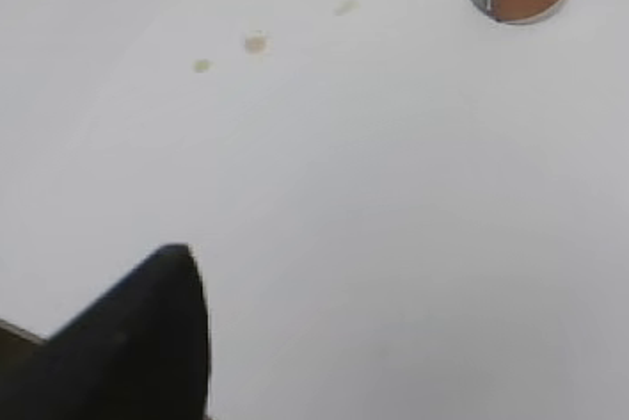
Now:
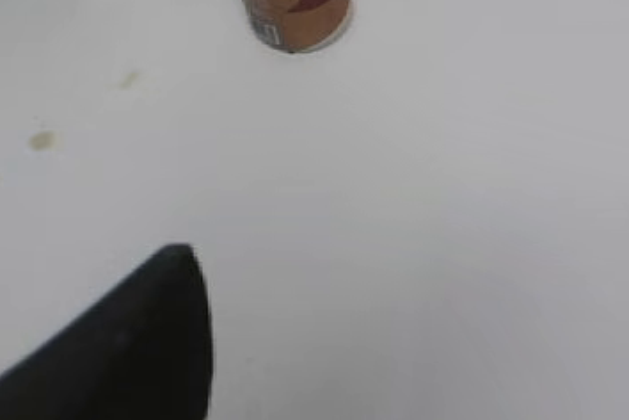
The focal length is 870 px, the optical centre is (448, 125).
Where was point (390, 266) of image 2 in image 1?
[541, 253]
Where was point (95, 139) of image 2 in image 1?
[300, 56]
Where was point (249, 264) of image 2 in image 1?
[410, 212]
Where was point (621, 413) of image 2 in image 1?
out of view
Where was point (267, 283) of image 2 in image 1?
[422, 235]
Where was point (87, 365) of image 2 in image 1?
on the gripper
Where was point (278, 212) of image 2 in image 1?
[448, 171]
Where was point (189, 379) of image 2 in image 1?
on the gripper
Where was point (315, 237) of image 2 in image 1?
[477, 205]
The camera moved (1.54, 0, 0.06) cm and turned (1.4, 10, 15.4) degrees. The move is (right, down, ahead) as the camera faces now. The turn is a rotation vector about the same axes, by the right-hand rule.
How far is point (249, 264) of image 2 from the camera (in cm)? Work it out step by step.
In image 1: (410, 212)
Lens distortion: small
Corrected for the turn = (410, 212) rotated by (-1.4, -10, -15.4) degrees = (285, 263)
Shift in x = 285 - 249 = 36 px
Pixels from centre = 285 - 448 = -163 px
Depth = (focal length * move right - pixels from centre * move ahead) / shift = (870 * 1.54 - (-163) * 0.06) / 36 = (1339.8 - (-9.78)) / 36 = 1349.58 / 36 = 37.5 cm
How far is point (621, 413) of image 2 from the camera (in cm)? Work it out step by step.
In image 1: out of view, so can't triangulate
Estimated depth ≈ 34.1 cm
